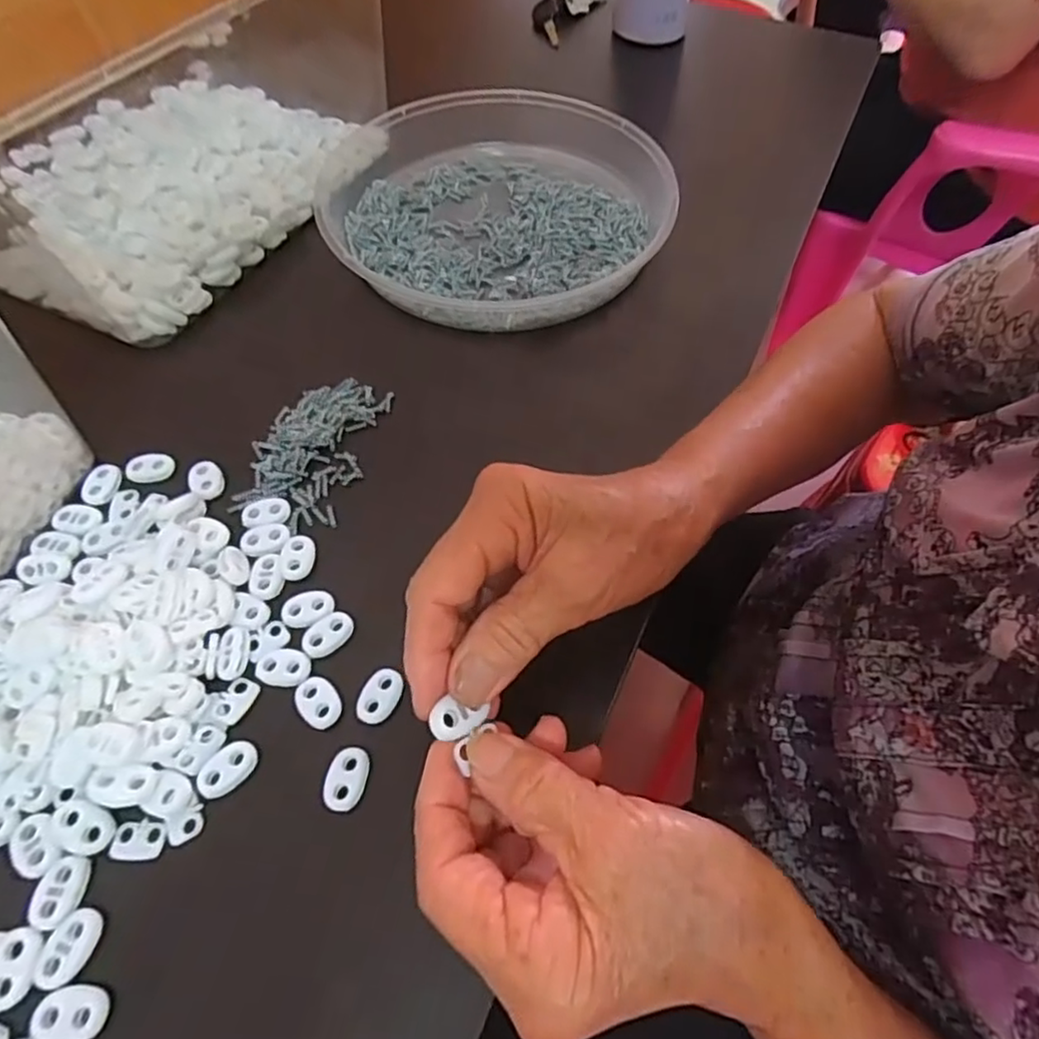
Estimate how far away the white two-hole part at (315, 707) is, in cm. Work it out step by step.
Opposite edges: (319, 676), (319, 730)
True size ≈ 2.3 cm
Size in pixels = 730 - 676 = 54 px
Focal length ≈ 640 px
Depth = focal length * true size / size in pixels = 640 * 2.3 / 54 = 27.3 cm
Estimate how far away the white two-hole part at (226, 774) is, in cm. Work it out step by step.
Opposite edges: (198, 794), (255, 746)
True size ≈ 2.9 cm
Size in pixels = sqrt((255 - 198)^2 + (794 - 746)^2) = 75 px
Depth = focal length * true size / size in pixels = 640 * 2.9 / 75 = 24.7 cm
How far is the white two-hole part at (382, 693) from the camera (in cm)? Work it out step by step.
Opposite edges: (395, 670), (362, 723)
True size ≈ 2.7 cm
Size in pixels = sqrt((395 - 362)^2 + (723 - 670)^2) = 62 px
Depth = focal length * true size / size in pixels = 640 * 2.7 / 62 = 27.9 cm
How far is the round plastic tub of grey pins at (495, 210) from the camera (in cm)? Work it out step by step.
Opposite edges: (312, 212), (677, 210)
True size ≈ 25.5 cm
Size in pixels = sqrt((677 - 312)^2 + (212 - 210)^2) = 365 px
Depth = focal length * true size / size in pixels = 640 * 25.5 / 365 = 44.7 cm
